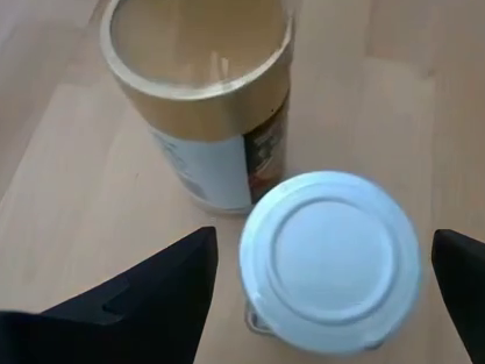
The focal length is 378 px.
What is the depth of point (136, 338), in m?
0.062
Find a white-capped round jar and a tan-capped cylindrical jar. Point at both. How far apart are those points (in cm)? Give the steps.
White-capped round jar: at (328, 260), depth: about 8.8 cm
Tan-capped cylindrical jar: at (199, 75), depth: about 11.1 cm
Gap in the image plane: about 6.1 cm
Depth gap = 11.1 - 8.8 = 2.3 cm
Distance = sqrt(gap in the image plane^2 + depth gap^2) = sqrt(6.1^2 + 2.3^2) = 6.5 cm
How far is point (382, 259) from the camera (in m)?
0.088
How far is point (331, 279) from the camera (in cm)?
8.6
